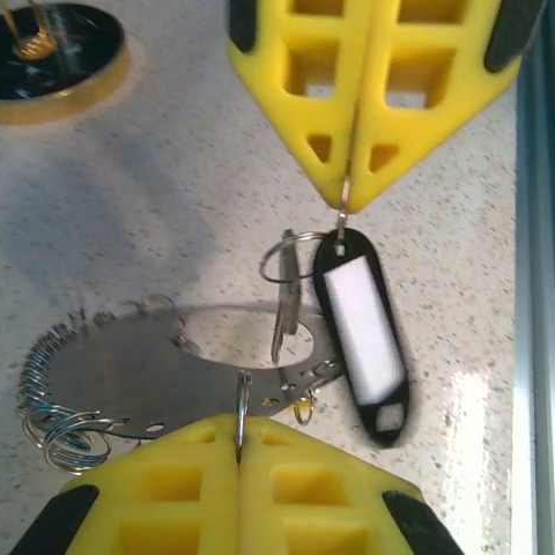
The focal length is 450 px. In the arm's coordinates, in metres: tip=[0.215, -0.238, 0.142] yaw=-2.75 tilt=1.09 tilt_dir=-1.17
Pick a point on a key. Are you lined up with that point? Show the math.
Key: pixel (364, 330)
Going straight down, the gripper lands at: (249, 523)
Gap right in the picture ≈ 0.026 m
Gap up in the picture ≈ 0.019 m
Picture right, in the arm's axes = (cos(yaw), sin(yaw)) = (cos(-2.75), sin(-2.75)) = (-0.924, -0.382)
Picture up, in the arm's axes = (-sin(yaw), cos(yaw)) = (0.382, -0.924)
Move = gap right * picture right + gap up * picture up = 0.026 * (-0.924, -0.382) + 0.019 * (0.382, -0.924) = (-0.017, -0.027) m
Goal = tip + move = (0.215, -0.238) + (-0.017, -0.027) = (0.198, -0.265) m
Distance to move = sqrt((-0.017)^2 + (-0.027)^2) = 0.032 m
Lined up (within 0.02 m)? 0.032 >= 0.02, so no
